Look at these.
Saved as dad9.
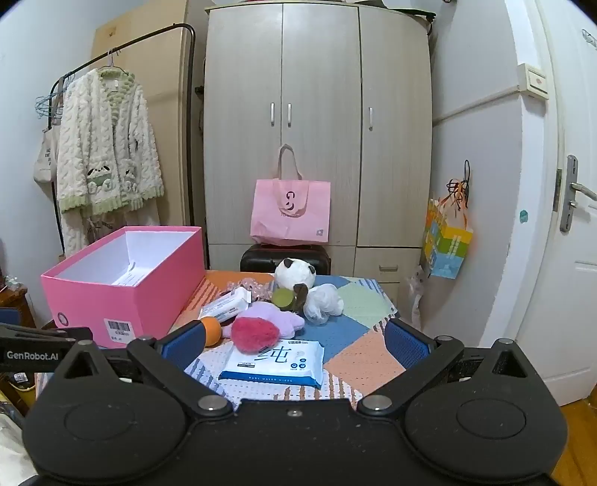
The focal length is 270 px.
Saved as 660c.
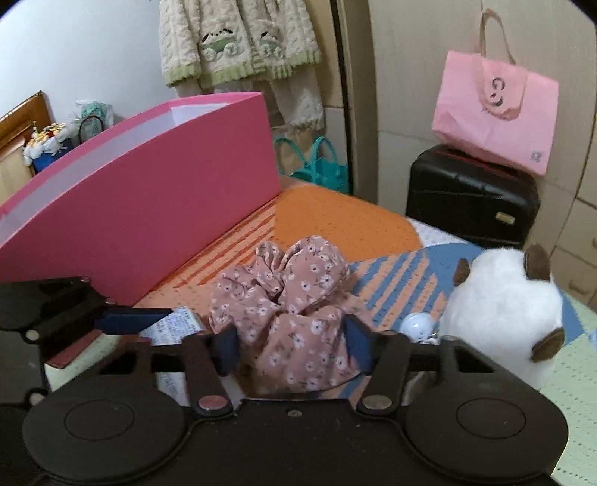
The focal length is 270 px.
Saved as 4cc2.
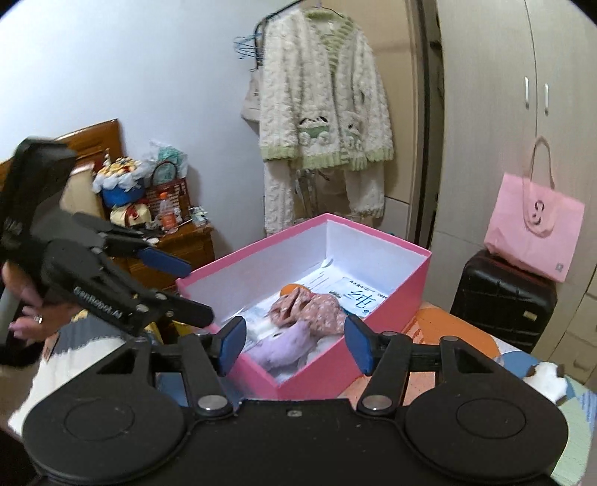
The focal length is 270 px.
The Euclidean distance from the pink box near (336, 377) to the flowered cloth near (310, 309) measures 7.9 cm.
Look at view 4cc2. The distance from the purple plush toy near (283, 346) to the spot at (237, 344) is 17.5 cm.
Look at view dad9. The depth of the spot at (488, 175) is 68.1 cm.
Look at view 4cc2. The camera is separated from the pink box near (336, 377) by 26.4 cm.
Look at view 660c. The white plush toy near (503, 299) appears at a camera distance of 9.0 cm.
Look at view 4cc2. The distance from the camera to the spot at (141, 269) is 102.1 cm.
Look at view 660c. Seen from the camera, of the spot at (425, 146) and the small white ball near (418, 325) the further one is the spot at (425, 146).
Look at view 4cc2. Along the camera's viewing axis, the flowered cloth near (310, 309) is 29.5 cm out.
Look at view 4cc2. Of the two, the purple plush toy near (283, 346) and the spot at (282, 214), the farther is the spot at (282, 214).
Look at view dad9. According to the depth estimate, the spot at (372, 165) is 112.7 cm from the camera.
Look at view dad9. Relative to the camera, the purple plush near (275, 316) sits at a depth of 39.4 cm.
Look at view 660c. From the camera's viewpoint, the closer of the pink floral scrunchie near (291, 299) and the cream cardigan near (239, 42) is the pink floral scrunchie.
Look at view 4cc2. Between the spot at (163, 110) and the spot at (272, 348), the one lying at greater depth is the spot at (163, 110).
